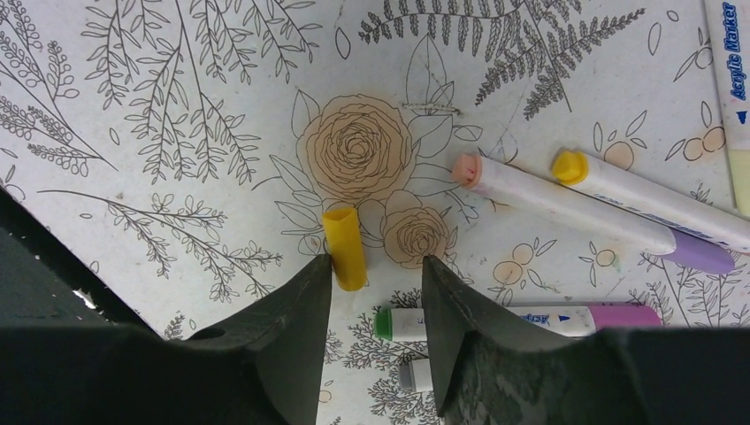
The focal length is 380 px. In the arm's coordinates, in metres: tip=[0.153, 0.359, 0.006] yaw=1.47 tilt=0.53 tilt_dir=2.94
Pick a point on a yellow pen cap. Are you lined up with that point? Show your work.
Yellow pen cap: pixel (344, 247)
Going straight down, the gripper lands at: (375, 256)
Error right in the picture ~ -0.012 m
Error up in the picture ~ 0.008 m
Picture right, in the arm's axes = (cos(yaw), sin(yaw)) = (cos(1.47), sin(1.47)) = (0.101, 0.995)
Picture up, in the arm's axes = (-sin(yaw), cos(yaw)) = (-0.995, 0.101)
Move = error right * picture right + error up * picture up = -0.012 * (0.101, 0.995) + 0.008 * (-0.995, 0.101) = (-0.009, -0.011) m
New position = tip + move = (0.153, 0.359) + (-0.009, -0.011) = (0.144, 0.348) m
Distance to move = sqrt((-0.009)**2 + (-0.011)**2) = 0.014 m
Lined up (within 0.02 m)? 0.014 < 0.02, so yes
